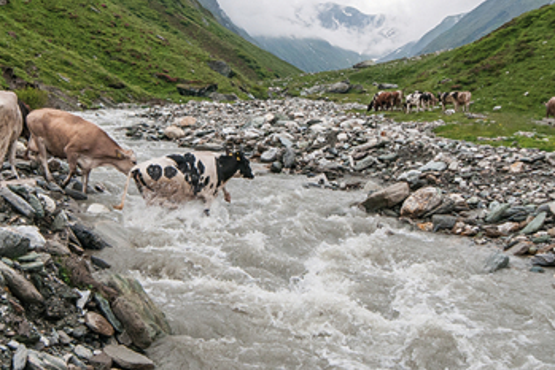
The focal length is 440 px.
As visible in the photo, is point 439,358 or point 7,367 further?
point 439,358

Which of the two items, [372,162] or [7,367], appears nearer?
[7,367]

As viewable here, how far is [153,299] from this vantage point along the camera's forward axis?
924 centimetres

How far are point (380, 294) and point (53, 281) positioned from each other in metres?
6.58

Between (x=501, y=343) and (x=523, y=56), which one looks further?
(x=523, y=56)

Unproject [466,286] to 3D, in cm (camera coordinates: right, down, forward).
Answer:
(414, 207, 1078)

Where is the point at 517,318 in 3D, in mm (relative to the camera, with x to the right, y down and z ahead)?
(4600, 2411, 9601)

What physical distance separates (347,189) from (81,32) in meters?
55.5

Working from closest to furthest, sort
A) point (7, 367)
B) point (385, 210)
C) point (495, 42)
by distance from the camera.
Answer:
point (7, 367), point (385, 210), point (495, 42)

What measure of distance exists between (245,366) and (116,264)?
415 centimetres

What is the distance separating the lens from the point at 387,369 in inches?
313

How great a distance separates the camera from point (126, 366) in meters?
7.02

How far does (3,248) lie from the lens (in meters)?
7.24

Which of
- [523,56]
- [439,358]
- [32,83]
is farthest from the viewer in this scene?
[523,56]

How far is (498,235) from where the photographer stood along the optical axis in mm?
13425

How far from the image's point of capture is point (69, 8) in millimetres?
61593

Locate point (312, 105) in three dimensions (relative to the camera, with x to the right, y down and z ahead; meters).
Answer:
(3.77, -9.41, 49.44)

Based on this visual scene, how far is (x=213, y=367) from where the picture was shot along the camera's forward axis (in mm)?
7495

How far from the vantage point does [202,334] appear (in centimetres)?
836

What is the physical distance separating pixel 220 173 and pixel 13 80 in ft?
95.1

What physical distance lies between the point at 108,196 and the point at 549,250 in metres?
12.7

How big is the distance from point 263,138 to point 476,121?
566 inches

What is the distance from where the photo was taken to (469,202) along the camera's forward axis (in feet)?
50.2
